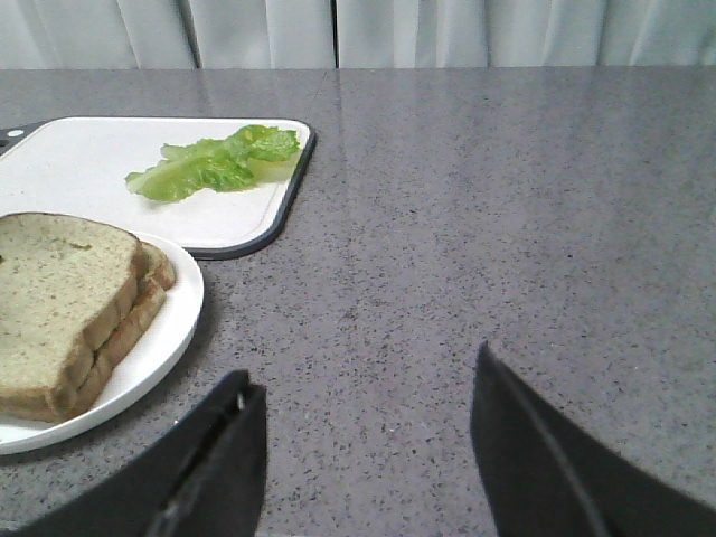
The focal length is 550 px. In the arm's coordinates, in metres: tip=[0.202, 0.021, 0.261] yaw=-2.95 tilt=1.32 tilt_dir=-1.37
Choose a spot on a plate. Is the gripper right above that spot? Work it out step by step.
Plate: at (162, 344)
Where the gripper would land: below the image
Offset right in the image ≈ -0.129 m
Offset up in the image ≈ 0.166 m
Image right, in the arm's axes = (cos(yaw), sin(yaw)) = (cos(-2.95), sin(-2.95)) = (-0.982, -0.190)
Image up, in the arm's axes = (-sin(yaw), cos(yaw)) = (0.190, -0.982)
Move = offset right × image right + offset up × image up = -0.129 × (-0.982, -0.190) + 0.166 × (0.190, -0.982) = (0.158, -0.139) m
New position = tip + move = (0.202, 0.021) + (0.158, -0.139) = (0.360, -0.118) m
Length of the move = √(0.158² + (-0.139)²) = 0.210 m
Lined up (within 0.02 m)? 0.210 ≥ 0.02, so no
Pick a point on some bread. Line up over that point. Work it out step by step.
Bread: at (83, 284)
Where the gripper would land: below the image
Offset right in the image ≈ -0.171 m
Offset up in the image ≈ 0.182 m
Image right, in the arm's axes = (cos(yaw), sin(yaw)) = (cos(-2.95), sin(-2.95)) = (-0.982, -0.190)
Image up, in the arm's axes = (-sin(yaw), cos(yaw)) = (0.190, -0.982)
Move = offset right × image right + offset up × image up = -0.171 × (-0.982, -0.190) + 0.182 × (0.190, -0.982) = (0.203, -0.146) m
New position = tip + move = (0.202, 0.021) + (0.203, -0.146) = (0.405, -0.125) m
Length of the move = √(0.203² + (-0.146)²) = 0.250 m
Lined up already (within 0.02 m)? 0.250 ≥ 0.02, so no
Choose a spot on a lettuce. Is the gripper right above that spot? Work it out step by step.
Lettuce: at (219, 165)
Where the gripper would land: below the image
Offset right in the image ≈ -0.130 m
Offset up in the image ≈ 0.368 m
Image right, in the arm's axes = (cos(yaw), sin(yaw)) = (cos(-2.95), sin(-2.95)) = (-0.982, -0.190)
Image up, in the arm's axes = (-sin(yaw), cos(yaw)) = (0.190, -0.982)
Move = offset right × image right + offset up × image up = -0.130 × (-0.982, -0.190) + 0.368 × (0.190, -0.982) = (0.198, -0.337) m
New position = tip + move = (0.202, 0.021) + (0.198, -0.337) = (0.400, -0.316) m
Length of the move = √(0.198² + (-0.337)²) = 0.391 m
Lined up (within 0.02 m)? 0.391 ≥ 0.02, so no
